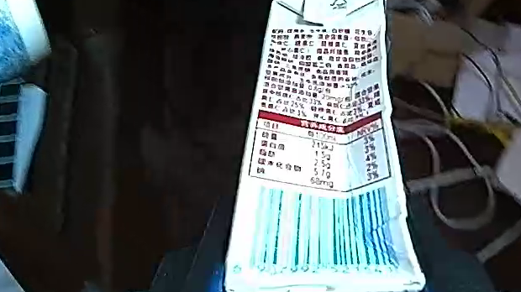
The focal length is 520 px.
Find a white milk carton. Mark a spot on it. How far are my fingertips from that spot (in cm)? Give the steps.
Where the fingertips would meet: at (323, 218), depth ≈ 12.9 cm
White milk carton: at (323, 279), depth ≈ 8.7 cm
Ahead = object depth − fingertip depth = 8.7 − 12.9 = -4.2 cm
Right of the fingertips ≈ 0.0 cm
Down from the fingertips ≈ 0.0 cm
Total distance = √(ahead² + right² + down²) = √((-4.2)² + 0.0² + 0.0²) = 4.2 cm
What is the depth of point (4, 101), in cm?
64.7
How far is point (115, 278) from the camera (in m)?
0.492
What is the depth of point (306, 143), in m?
0.116
